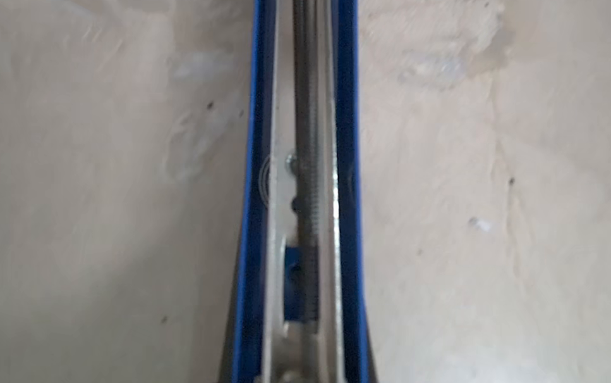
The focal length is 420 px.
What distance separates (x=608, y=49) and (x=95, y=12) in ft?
0.55

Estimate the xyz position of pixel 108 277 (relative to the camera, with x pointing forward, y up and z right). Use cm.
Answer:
(11.0, -2.1, -5.2)

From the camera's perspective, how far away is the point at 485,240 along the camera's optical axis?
12.8 centimetres

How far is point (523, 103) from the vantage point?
137mm

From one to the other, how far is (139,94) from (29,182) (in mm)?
36

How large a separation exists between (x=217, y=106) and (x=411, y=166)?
60mm

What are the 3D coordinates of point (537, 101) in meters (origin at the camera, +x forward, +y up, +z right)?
(0.138, 0.027, 0.074)

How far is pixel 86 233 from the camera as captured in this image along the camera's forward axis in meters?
0.11

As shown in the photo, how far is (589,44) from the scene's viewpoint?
5.68 inches

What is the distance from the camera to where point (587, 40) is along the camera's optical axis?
144 mm

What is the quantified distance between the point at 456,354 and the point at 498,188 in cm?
4.7

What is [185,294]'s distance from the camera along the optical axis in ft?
0.37

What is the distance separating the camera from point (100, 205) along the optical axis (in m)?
0.11

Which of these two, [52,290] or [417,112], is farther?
[417,112]

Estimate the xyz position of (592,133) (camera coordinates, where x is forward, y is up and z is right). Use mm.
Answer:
(139, 18, 92)

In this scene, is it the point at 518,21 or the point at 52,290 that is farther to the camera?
the point at 518,21

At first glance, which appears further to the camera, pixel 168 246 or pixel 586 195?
pixel 586 195

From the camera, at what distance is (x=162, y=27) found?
122 mm

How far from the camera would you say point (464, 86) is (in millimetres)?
134

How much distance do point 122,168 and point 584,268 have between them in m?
0.14

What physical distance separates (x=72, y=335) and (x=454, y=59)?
13.2 centimetres
